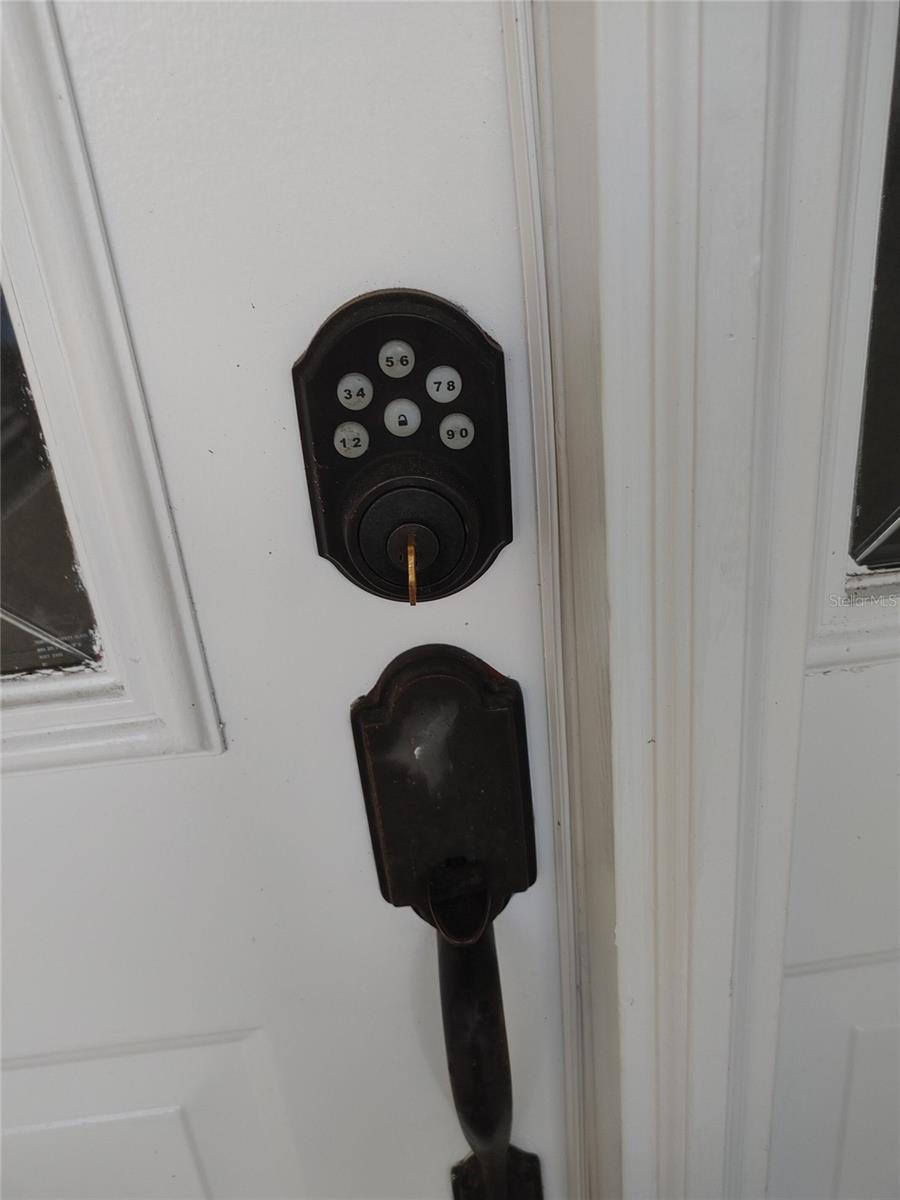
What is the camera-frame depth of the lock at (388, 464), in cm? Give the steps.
Edge pixels: (402, 288), (402, 602)
Real size parallel to the image plane: about 11.7 cm
Size in pixels = 602 - 288 = 314 px
Focal length: about 900 px
Distance = focal length * real size / size in pixels = 900 * 11.7 / 314 = 33.5 cm
